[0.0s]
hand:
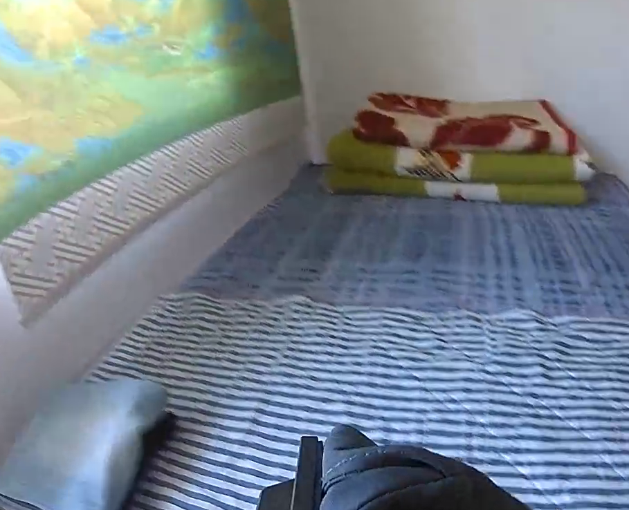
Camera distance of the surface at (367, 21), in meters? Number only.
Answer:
1.565
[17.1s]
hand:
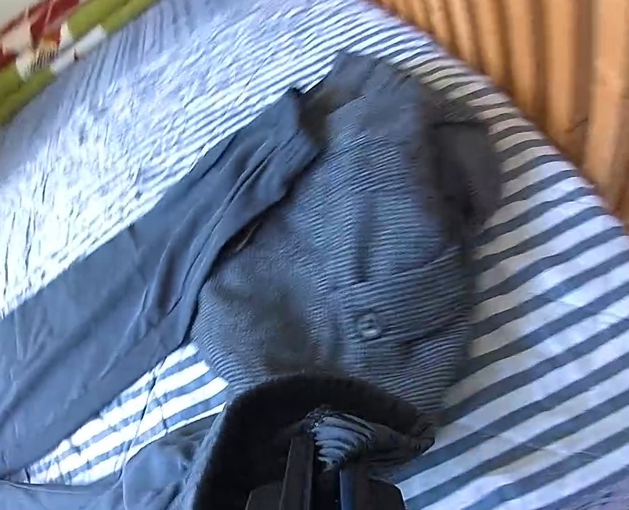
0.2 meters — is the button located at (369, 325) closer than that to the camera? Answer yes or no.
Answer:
No
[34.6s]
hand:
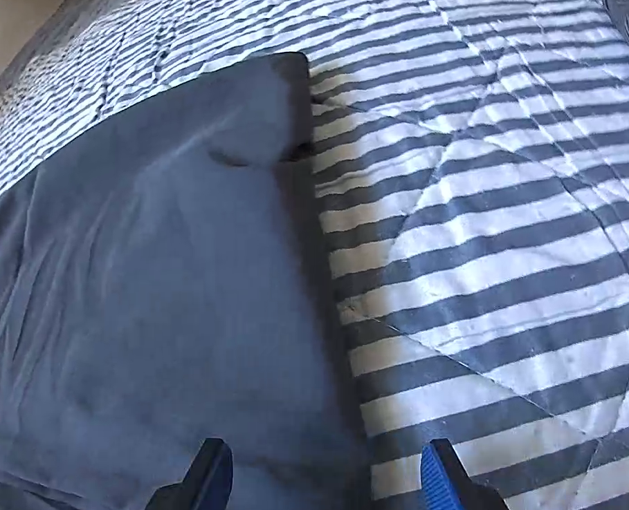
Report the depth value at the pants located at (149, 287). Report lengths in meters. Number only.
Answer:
0.193
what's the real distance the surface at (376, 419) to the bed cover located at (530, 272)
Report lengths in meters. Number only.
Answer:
0.077
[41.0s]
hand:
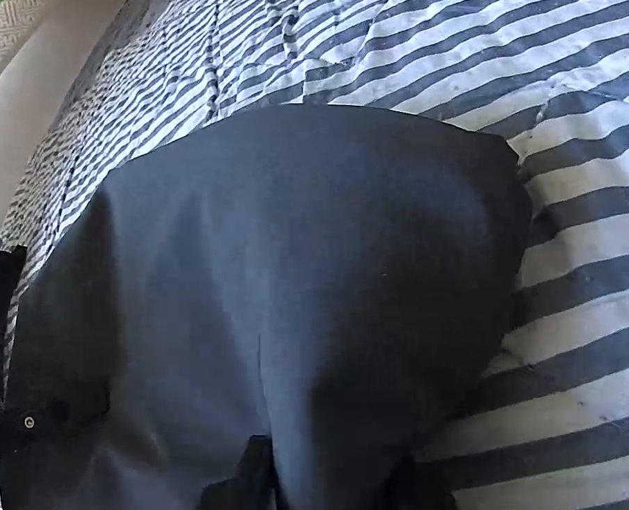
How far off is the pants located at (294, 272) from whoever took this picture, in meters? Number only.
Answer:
0.107
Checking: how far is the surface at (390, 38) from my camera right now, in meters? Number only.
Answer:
0.181
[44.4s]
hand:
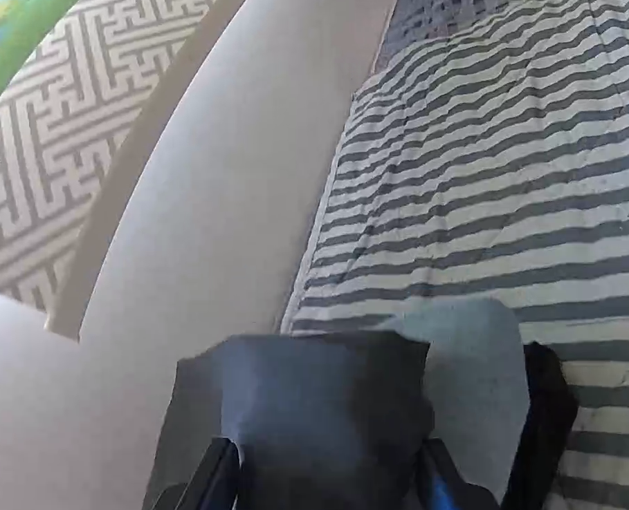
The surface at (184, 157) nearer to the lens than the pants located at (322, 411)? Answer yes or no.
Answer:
No
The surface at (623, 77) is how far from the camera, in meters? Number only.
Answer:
0.188
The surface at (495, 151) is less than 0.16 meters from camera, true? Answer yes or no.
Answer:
No
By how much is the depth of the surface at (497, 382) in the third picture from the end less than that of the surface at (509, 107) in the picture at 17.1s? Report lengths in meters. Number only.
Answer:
0.229
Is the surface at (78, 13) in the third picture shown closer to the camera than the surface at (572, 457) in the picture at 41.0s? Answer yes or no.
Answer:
No
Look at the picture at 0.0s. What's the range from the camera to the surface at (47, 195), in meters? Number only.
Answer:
0.645
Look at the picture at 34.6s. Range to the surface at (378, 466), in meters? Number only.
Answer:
0.127
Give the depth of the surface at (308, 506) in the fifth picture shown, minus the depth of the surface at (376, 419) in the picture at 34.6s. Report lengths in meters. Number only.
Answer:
-0.042
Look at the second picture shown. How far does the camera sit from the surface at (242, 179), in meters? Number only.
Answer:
0.334
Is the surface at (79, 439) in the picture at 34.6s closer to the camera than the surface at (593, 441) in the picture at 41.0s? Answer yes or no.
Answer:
No
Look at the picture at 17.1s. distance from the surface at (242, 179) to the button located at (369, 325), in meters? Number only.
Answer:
0.161
